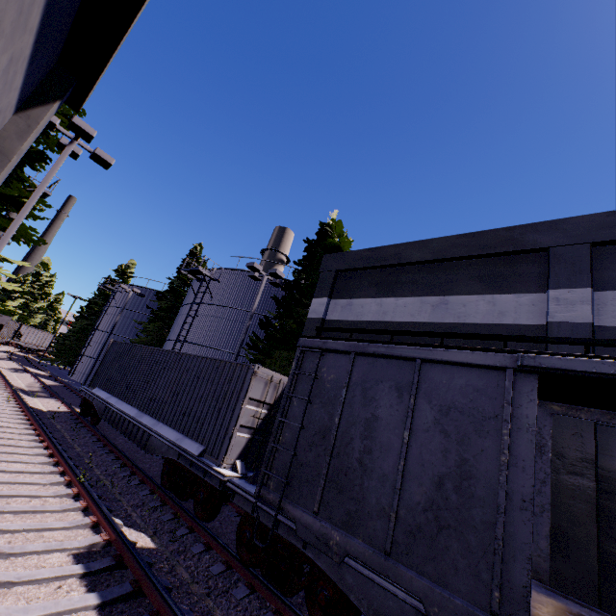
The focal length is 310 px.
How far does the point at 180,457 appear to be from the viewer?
8.64 meters

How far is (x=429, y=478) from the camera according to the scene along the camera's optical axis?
450cm

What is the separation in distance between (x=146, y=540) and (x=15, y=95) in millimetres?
9964

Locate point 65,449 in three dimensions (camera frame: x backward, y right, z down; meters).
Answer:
(-10.62, -8.35, 4.86)

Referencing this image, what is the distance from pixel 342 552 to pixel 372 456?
4.79 ft

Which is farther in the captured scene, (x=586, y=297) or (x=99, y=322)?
(x=99, y=322)

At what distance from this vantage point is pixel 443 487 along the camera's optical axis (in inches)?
171

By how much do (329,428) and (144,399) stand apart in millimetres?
8783

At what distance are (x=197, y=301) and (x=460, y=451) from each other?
22422 millimetres

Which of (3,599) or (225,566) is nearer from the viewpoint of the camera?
(3,599)

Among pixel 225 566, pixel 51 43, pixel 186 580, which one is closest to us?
pixel 186 580

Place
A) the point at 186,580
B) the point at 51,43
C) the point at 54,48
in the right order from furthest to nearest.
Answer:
1. the point at 54,48
2. the point at 51,43
3. the point at 186,580

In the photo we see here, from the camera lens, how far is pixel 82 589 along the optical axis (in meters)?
4.57

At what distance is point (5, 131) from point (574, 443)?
15.5 metres

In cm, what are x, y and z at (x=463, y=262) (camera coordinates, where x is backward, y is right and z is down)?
(-1118, 564, -166)

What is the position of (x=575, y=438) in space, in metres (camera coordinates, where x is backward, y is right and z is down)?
(-7.30, 6.33, 3.09)

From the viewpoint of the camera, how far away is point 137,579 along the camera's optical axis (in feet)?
15.8

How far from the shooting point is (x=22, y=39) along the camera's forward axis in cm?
493

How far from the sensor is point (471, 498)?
4.11 meters

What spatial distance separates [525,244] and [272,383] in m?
9.06

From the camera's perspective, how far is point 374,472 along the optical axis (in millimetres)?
5000

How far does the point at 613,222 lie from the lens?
8.65m

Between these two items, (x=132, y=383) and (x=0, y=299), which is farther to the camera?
(x=0, y=299)
